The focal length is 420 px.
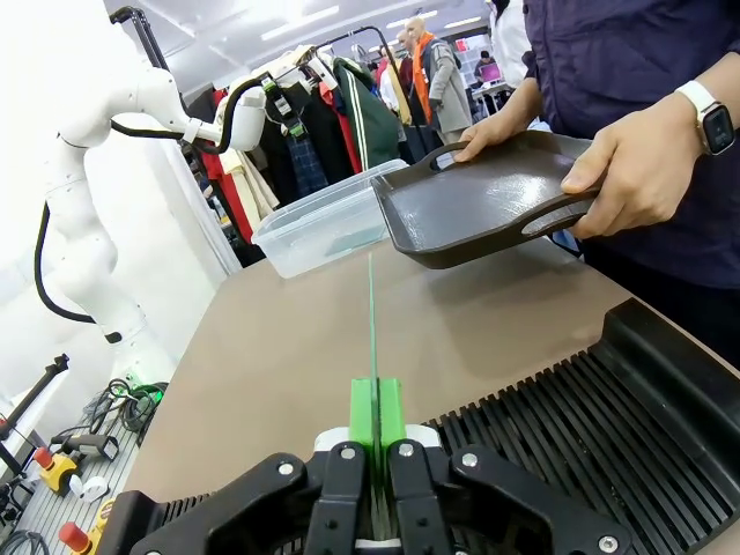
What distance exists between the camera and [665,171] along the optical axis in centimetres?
26.4

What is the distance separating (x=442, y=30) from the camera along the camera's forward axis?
7.709 meters

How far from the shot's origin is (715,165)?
303 mm

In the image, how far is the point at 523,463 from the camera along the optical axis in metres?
0.239

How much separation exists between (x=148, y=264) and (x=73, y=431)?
1117 mm

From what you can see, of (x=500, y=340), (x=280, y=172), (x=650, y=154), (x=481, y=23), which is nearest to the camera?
(x=650, y=154)

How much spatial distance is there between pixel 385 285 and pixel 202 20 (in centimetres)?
394.9

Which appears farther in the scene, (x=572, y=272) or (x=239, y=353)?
(x=239, y=353)

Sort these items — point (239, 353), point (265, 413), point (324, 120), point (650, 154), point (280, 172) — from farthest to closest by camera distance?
point (280, 172) > point (324, 120) > point (239, 353) > point (265, 413) > point (650, 154)

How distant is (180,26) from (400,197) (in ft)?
12.205

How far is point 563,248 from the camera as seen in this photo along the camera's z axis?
49.5cm

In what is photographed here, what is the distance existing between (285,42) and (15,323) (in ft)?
17.282

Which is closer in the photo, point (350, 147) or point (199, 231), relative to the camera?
point (350, 147)

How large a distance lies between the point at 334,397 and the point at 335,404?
0.43 inches

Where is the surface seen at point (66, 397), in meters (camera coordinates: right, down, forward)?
(-1.821, 0.659, 1.964)

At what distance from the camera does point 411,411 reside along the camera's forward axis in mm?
348

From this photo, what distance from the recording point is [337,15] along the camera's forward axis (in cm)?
495.0

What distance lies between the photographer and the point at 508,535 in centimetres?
9.5

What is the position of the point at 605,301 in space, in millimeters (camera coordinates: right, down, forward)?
(229, 14, 363)

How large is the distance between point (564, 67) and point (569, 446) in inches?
16.62

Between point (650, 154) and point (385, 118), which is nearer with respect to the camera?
point (650, 154)

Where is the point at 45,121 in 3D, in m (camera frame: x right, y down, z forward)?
(-1.590, -0.807, 1.476)

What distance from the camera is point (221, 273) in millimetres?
2062
